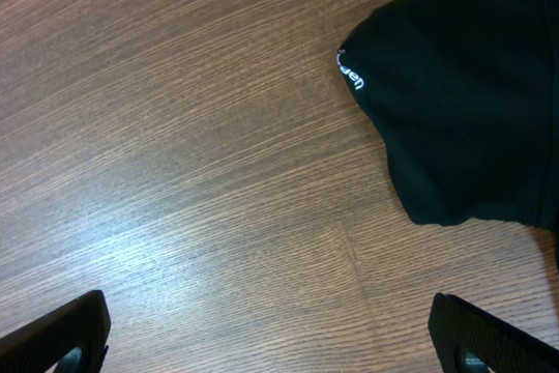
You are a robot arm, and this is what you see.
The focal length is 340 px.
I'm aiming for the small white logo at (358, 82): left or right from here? Right.
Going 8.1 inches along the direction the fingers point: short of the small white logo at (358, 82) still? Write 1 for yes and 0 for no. 0
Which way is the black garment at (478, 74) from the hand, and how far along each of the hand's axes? Right by 4.6 inches, then up by 2.0 inches, then forward by 5.2 inches.
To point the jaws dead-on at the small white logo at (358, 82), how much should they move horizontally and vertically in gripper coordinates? Right by 2.0 inches, then up by 1.7 inches.
